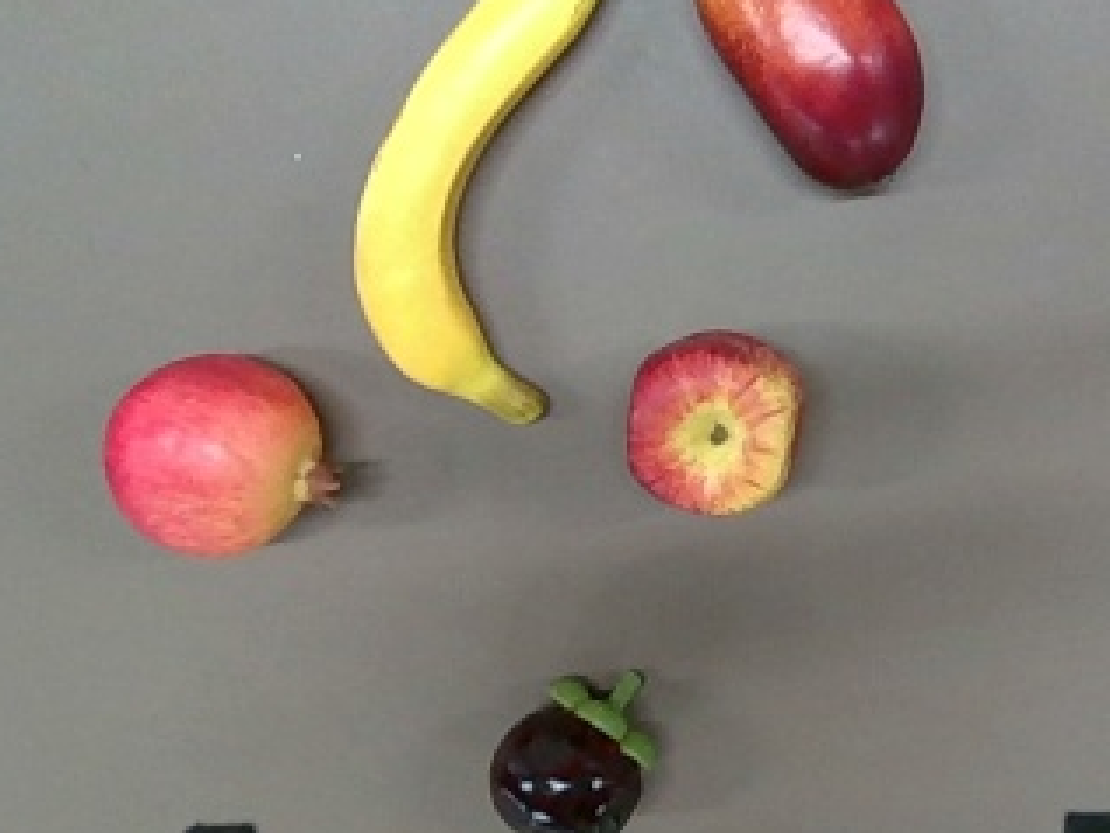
Let's figure out how wide the red fruit seen at (x=719, y=393) is. Measure in inches. Leave out the unit. 2.4
Tell me how far it is between the elongated red-yellow fruit seen at (x=796, y=8) and the red fruit seen at (x=719, y=393). Measure in inches. Leave out the unit. 5.5
